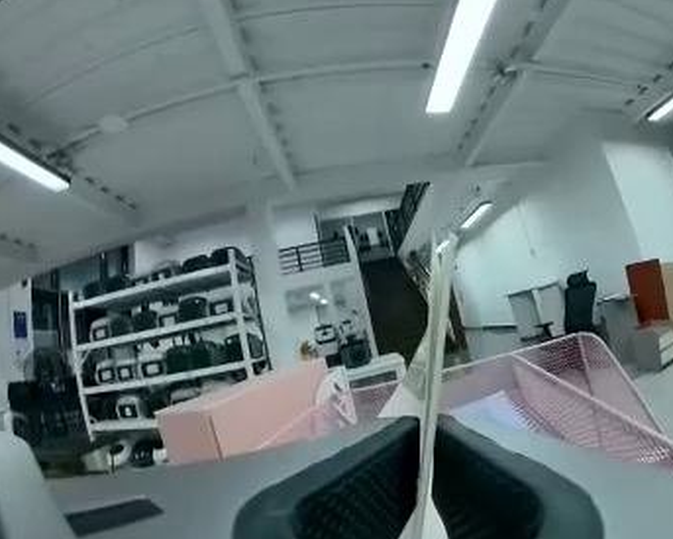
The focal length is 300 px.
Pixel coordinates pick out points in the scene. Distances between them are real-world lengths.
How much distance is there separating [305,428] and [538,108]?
3.493 meters

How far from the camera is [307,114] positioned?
242.3cm

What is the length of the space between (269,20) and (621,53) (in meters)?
2.898

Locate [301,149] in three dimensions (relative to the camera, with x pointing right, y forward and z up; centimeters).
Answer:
(-38.5, 292.1, 117.3)

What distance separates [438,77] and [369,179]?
1726 mm

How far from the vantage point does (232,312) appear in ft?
9.445

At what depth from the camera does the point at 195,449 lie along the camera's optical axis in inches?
8.17

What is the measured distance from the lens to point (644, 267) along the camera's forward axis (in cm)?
184.1

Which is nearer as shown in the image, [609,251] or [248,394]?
[248,394]

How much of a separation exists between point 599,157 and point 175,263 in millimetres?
4583

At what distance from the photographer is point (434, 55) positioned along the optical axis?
184.0 centimetres

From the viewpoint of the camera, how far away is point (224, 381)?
281.8 cm

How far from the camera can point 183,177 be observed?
300.9 cm

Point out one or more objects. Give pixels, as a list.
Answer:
- notebook (430,361)

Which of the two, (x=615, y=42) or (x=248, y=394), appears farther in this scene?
(x=615, y=42)

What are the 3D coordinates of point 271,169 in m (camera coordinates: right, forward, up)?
(-0.718, 3.196, 1.052)

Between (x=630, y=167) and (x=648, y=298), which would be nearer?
(x=648, y=298)

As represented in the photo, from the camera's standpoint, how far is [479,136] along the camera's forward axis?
2.640 m
